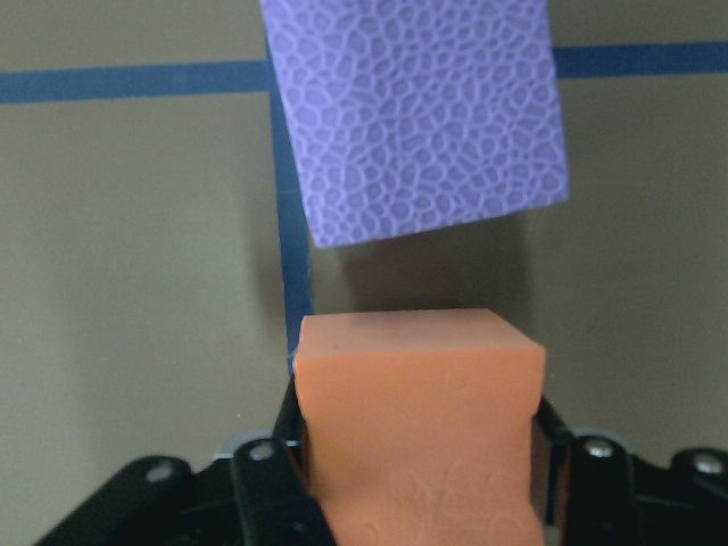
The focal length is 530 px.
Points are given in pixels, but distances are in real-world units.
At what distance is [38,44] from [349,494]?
0.554 feet

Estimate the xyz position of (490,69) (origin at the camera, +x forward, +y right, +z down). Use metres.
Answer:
(0.112, 0.025, -0.043)

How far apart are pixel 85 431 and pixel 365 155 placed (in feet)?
0.51

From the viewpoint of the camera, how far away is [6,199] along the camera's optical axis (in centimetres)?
17.9

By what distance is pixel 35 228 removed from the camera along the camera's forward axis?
18.1cm

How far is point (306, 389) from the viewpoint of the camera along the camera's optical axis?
0.417 ft

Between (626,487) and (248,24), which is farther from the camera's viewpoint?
(248,24)

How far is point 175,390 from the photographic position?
0.19 m

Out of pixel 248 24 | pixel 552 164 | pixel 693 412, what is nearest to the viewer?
pixel 552 164

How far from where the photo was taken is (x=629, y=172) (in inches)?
7.12

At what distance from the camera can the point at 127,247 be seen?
0.18 metres

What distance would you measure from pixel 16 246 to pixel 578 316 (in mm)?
198

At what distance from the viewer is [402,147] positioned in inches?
4.53

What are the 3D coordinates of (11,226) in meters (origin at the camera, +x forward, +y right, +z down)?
(0.181, -0.124, -0.015)

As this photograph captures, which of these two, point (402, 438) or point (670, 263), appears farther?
point (670, 263)

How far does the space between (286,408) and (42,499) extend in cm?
13.3

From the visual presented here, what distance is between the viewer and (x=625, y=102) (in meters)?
0.18
